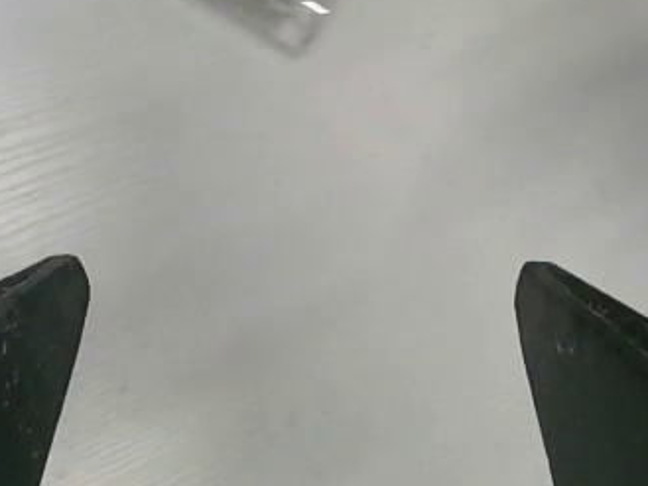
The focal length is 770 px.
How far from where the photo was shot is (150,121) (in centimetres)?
32.7

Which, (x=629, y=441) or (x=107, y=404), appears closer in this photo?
(x=629, y=441)

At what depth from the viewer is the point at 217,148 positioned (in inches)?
13.30

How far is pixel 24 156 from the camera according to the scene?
30.9cm

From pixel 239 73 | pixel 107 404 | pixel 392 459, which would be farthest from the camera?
pixel 392 459

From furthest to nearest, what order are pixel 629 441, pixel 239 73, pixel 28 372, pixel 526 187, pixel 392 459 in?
pixel 526 187 → pixel 392 459 → pixel 239 73 → pixel 28 372 → pixel 629 441

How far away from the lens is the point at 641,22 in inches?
16.88

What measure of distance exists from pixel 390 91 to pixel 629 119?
14.8cm

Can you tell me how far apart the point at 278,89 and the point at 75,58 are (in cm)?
8.9

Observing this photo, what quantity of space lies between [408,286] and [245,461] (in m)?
0.109

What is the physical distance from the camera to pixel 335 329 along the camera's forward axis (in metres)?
0.357

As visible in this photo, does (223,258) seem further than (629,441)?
Yes

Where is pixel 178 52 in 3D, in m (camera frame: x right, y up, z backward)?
(-0.064, 0.084, -0.332)

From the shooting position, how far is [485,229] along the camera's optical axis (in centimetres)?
38.7

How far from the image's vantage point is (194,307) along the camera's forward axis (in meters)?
0.333

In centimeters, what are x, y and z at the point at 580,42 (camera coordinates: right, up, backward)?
(14.0, 11.0, -41.2)

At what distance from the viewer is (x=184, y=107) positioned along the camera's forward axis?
33.3cm

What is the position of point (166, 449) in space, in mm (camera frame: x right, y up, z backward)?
(-66, -86, -328)

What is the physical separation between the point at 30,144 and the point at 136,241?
58 millimetres

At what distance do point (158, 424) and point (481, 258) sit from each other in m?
0.173

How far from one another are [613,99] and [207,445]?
0.281 m

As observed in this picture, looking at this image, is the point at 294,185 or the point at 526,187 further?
the point at 526,187

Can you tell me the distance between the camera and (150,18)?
0.328 m
